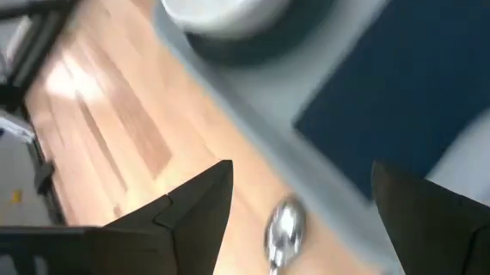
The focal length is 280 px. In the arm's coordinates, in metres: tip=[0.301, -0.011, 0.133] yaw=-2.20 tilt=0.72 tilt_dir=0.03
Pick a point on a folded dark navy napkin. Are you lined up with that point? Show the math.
Folded dark navy napkin: at (431, 68)
Spot straight below the gripper: (371, 172)
Offset right in the picture ≈ 0.052 m
Offset up in the picture ≈ 0.083 m
Picture right, in the arm's axes = (cos(yaw), sin(yaw)) = (cos(-2.20), sin(-2.20)) = (-0.589, -0.808)
Picture up, in the arm's axes = (-sin(yaw), cos(yaw)) = (0.808, -0.589)
Move = offset right · picture right + offset up · picture up = 0.052 · (-0.589, -0.808) + 0.083 · (0.808, -0.589) = (0.036, -0.091) m
Goal = tip + move = (0.301, -0.011) + (0.036, -0.091) = (0.337, -0.102) m
Length of the move = √(0.036² + (-0.091)²) = 0.098 m
Lined up (within 0.02 m)? 0.098 ≥ 0.02, so no
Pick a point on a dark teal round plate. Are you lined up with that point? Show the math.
Dark teal round plate: at (284, 26)
Spot straight below the gripper: (371, 172)
Offset right in the picture ≈ -0.080 m
Offset up in the picture ≈ 0.156 m
Picture right, in the arm's axes = (cos(yaw), sin(yaw)) = (cos(-2.20), sin(-2.20)) = (-0.589, -0.808)
Picture up, in the arm's axes = (-sin(yaw), cos(yaw)) = (0.808, -0.589)
Move = offset right · picture right + offset up · picture up = -0.080 · (-0.589, -0.808) + 0.156 · (0.808, -0.589) = (0.173, -0.027) m
Goal = tip + move = (0.301, -0.011) + (0.173, -0.027) = (0.474, -0.038) m
Length of the move = √(0.173² + (-0.027)²) = 0.175 m
Lined up (within 0.02 m)? 0.175 ≥ 0.02, so no
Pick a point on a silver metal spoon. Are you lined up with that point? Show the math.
Silver metal spoon: at (284, 228)
Spot straight below the gripper: (371, 172)
Offset right in the picture ≈ -0.082 m
Offset up in the picture ≈ -0.051 m
Picture right, in the arm's axes = (cos(yaw), sin(yaw)) = (cos(-2.20), sin(-2.20)) = (-0.589, -0.808)
Picture up, in the arm's axes = (-sin(yaw), cos(yaw)) = (0.808, -0.589)
Move = offset right · picture right + offset up · picture up = -0.082 · (-0.589, -0.808) + (-0.051) · (0.808, -0.589) = (0.007, 0.096) m
Goal = tip + move = (0.301, -0.011) + (0.007, 0.096) = (0.308, 0.085) m
Length of the move = √(0.007² + 0.096²) = 0.096 m
Lined up (within 0.02 m)? 0.096 ≥ 0.02, so no
